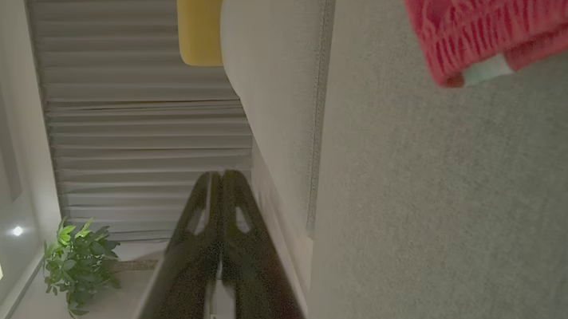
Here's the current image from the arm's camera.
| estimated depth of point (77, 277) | 10.6 feet |
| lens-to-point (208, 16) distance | 8.9 feet |
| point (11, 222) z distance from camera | 11.3 feet |
